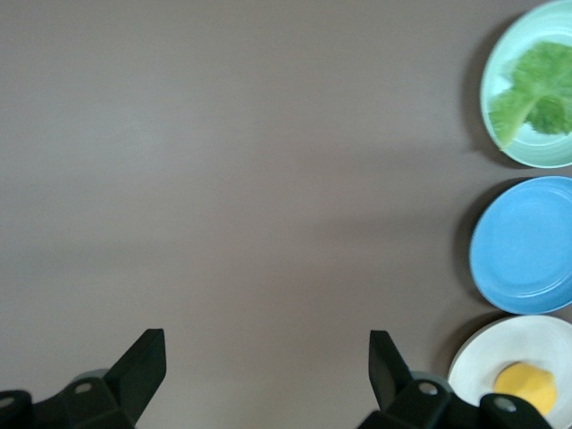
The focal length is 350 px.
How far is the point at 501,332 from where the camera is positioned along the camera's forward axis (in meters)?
0.505

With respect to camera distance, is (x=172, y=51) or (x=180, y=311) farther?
(x=180, y=311)

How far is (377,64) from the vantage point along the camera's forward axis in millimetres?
437

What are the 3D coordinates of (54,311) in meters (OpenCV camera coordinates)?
(-0.334, 0.133, 0.490)

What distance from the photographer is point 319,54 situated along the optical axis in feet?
1.417

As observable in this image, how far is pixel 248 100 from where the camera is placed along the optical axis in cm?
44.0

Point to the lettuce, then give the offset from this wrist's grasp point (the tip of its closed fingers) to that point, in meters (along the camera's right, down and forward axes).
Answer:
(536,95), offset (0.319, -0.216, 0.263)

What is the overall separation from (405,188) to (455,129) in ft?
0.329

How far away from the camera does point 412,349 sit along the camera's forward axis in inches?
20.52

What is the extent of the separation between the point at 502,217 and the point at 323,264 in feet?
0.832

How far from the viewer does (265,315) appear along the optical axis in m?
0.502

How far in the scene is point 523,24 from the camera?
1.346 ft

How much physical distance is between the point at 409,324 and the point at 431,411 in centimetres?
45.2

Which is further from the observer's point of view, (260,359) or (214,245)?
(260,359)

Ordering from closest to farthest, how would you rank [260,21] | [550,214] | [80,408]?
[80,408] < [260,21] < [550,214]

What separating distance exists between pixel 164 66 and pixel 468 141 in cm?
40.7

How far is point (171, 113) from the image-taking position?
0.439 meters

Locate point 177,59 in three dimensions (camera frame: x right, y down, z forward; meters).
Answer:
(-0.138, -0.197, 0.427)
